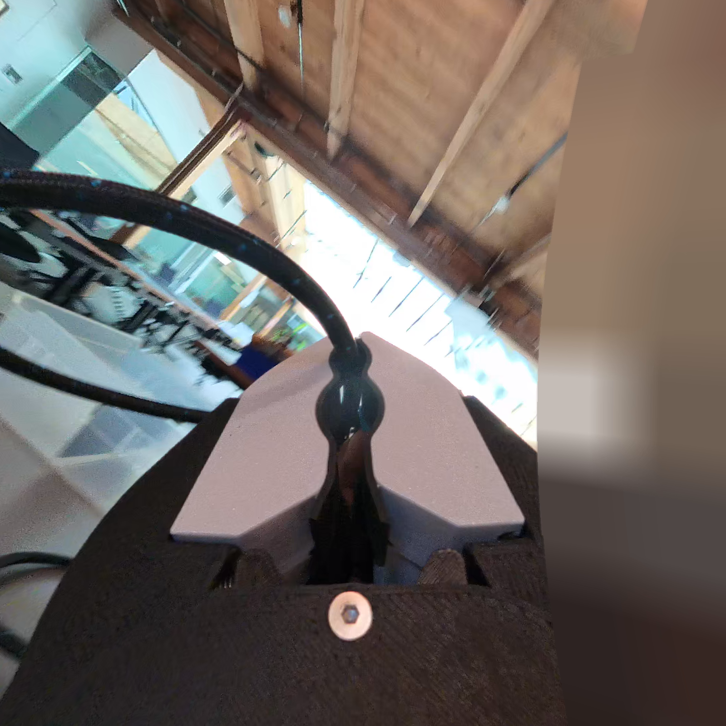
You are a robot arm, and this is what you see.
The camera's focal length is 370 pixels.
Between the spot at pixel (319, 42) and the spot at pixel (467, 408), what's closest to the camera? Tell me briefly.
The spot at pixel (467, 408).
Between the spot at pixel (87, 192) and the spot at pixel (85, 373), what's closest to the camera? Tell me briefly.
The spot at pixel (87, 192).
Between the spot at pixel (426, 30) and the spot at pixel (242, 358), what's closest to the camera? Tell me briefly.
The spot at pixel (242, 358).
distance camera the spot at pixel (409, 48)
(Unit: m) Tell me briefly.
About 2.91 m.
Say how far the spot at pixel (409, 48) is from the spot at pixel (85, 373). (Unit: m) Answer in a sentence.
I'd say 3.63 m.
